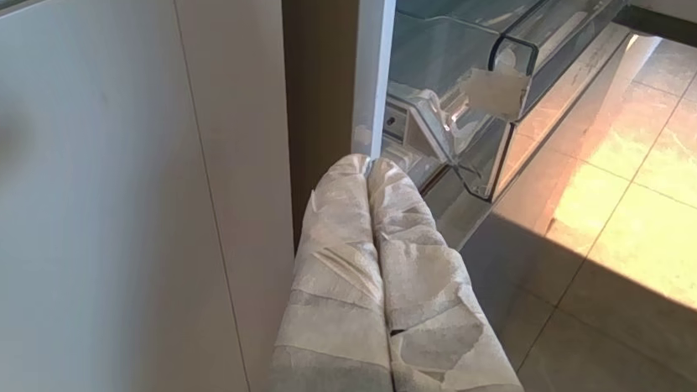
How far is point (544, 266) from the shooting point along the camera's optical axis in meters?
1.311

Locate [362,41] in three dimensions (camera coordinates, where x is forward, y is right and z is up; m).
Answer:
(0.320, 0.008, 0.090)

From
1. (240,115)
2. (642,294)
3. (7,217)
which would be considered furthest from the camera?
(642,294)

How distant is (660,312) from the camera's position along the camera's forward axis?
1.246m

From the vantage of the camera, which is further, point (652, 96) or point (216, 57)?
point (652, 96)

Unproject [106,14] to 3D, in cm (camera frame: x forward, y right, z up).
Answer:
(17.9, -8.1, 6.1)

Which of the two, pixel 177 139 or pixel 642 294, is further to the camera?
pixel 642 294

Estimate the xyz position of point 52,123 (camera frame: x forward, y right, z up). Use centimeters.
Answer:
(18.0, -10.1, 2.5)

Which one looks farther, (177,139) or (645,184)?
(645,184)

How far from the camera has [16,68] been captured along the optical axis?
162 millimetres

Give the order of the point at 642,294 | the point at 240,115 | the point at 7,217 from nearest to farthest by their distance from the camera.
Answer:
the point at 7,217, the point at 240,115, the point at 642,294

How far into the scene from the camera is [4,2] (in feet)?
0.509

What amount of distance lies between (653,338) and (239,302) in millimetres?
1153

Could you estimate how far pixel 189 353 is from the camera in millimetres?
318

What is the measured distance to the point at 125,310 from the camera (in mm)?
253

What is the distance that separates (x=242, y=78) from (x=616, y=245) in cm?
132.9

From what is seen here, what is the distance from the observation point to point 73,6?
169mm

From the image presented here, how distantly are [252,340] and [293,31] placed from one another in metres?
0.213

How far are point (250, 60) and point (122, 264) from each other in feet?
0.358

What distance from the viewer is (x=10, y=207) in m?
0.180

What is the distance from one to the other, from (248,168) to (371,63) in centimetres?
10.3

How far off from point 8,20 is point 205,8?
76mm

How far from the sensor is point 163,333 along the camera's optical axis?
0.287 m
